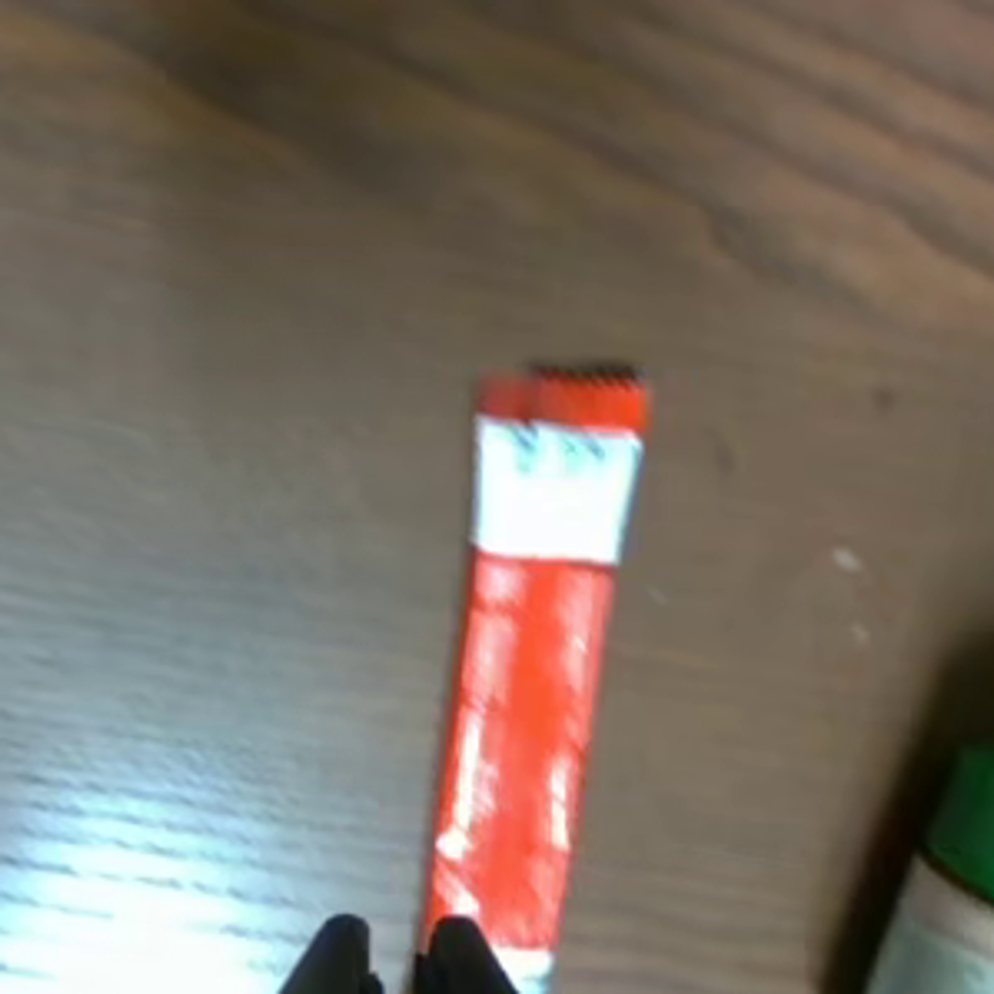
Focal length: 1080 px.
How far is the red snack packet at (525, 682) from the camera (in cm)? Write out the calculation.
Physical size: about 2.9 cm
Endpoints: (459, 671), (593, 694)
Apparent size = sqrt((593 - 459)^2 + (694 - 671)^2) = 136 px
Distance = focal length * physical size / apparent size = 1080 * 2.9 / 136 = 23.0 cm
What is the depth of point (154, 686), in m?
0.213
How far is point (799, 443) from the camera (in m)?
0.229
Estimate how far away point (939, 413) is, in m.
0.234
